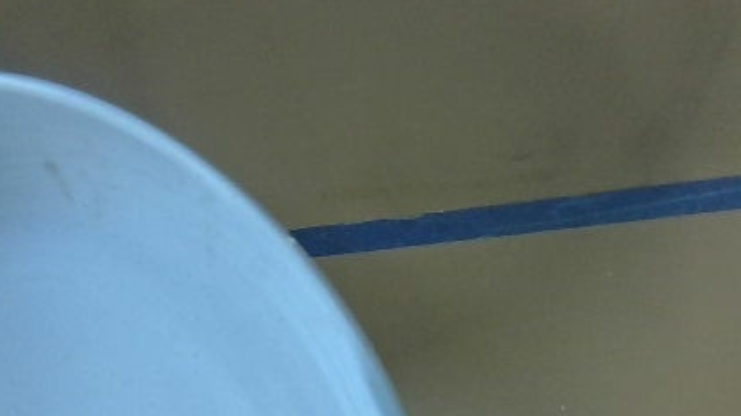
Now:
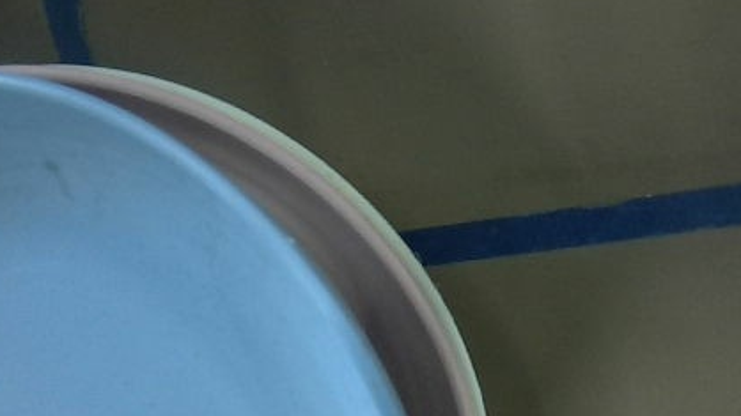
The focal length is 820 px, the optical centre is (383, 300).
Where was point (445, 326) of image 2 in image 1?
hidden
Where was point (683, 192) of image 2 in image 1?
[466, 208]
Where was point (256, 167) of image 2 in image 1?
hidden
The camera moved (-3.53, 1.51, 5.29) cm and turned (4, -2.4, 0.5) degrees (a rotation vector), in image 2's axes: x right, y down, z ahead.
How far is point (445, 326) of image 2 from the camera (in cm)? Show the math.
In image 1: hidden, so can't triangulate
Depth by eye ≈ 19.5 cm
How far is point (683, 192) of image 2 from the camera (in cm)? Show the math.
In image 1: (466, 208)
Lens distortion: small
With the camera's turn undone = (466, 208) rotated by (-4, 2.4, -0.5) degrees = (500, 264)
Shift in x = 500 - 683 = -183 px
Pixels from centre = 500 - 383 = 117 px
Depth = (focal length × move right - pixels from centre × move ahead) / shift = (820 × (-3.53) - 117 × 5.29) / (-183) = (-2894.6 - 618.93) / (-183) = -3513.53 / (-183) = 19.2 cm
